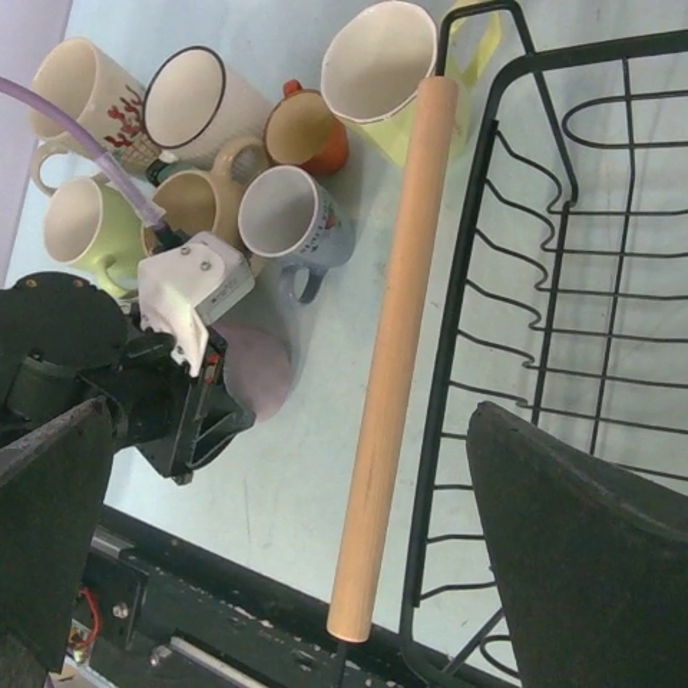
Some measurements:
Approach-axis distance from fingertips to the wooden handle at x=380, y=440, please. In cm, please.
5.2
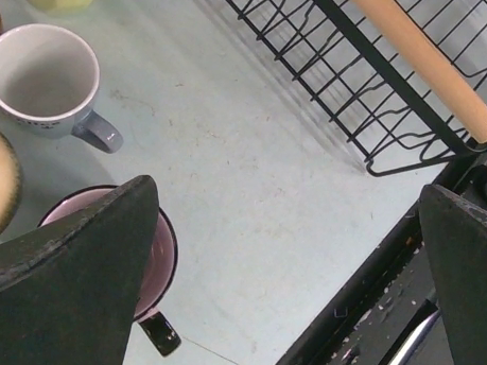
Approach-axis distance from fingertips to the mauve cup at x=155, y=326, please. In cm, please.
1.3
